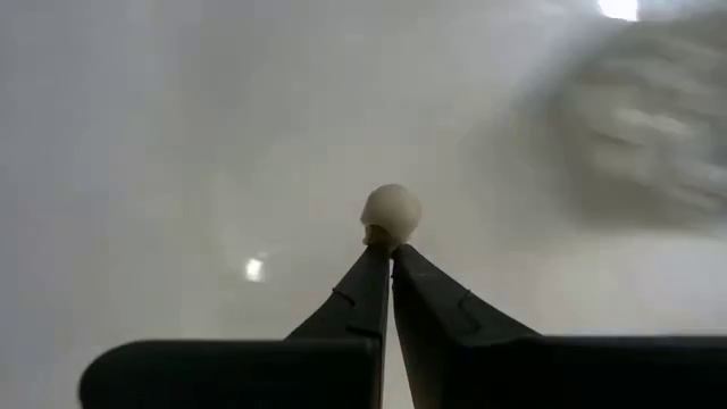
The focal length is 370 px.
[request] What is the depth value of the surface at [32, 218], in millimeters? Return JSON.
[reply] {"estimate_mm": 219}
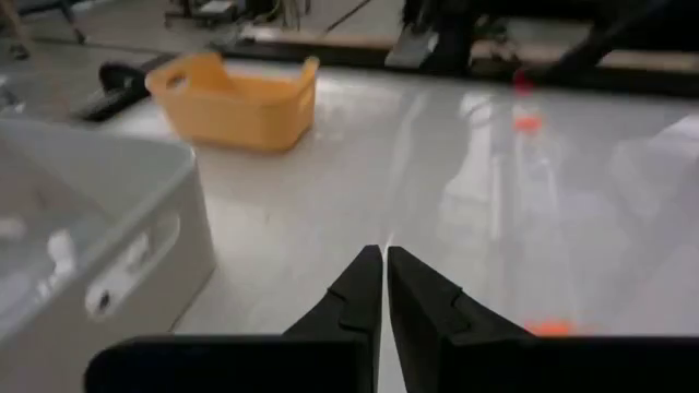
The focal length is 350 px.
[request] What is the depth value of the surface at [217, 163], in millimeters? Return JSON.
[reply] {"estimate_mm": 331}
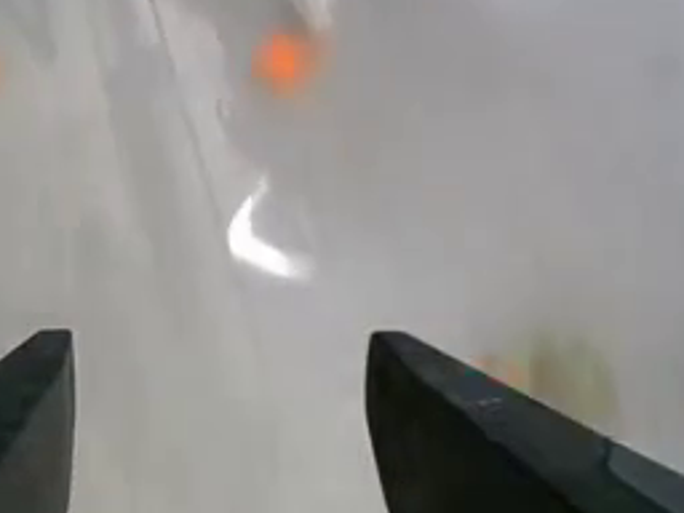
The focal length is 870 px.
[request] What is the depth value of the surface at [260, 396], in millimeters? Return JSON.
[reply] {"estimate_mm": 286}
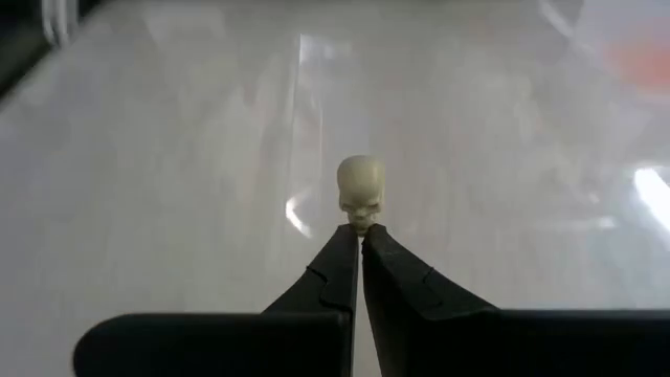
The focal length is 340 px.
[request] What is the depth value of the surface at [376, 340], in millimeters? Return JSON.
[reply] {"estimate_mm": 88}
